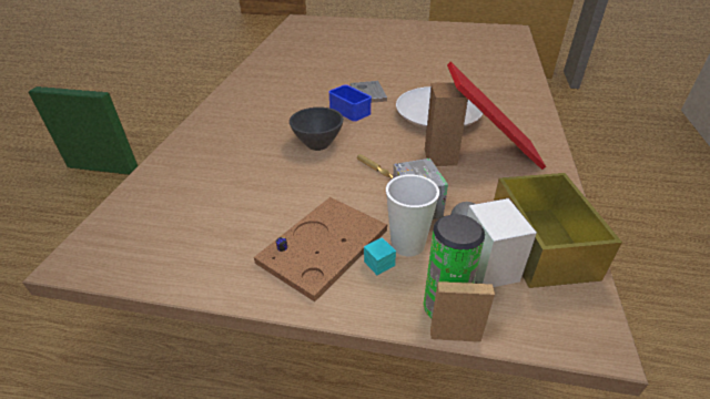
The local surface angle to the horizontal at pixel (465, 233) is 0 degrees.
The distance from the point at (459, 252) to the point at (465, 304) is 0.062 m.
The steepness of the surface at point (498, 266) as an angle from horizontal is 90 degrees.
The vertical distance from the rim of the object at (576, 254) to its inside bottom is 0.065 m.
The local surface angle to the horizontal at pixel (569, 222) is 90 degrees.
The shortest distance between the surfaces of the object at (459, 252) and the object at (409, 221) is 0.056 m.
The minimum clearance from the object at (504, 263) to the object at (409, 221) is 0.040 m.
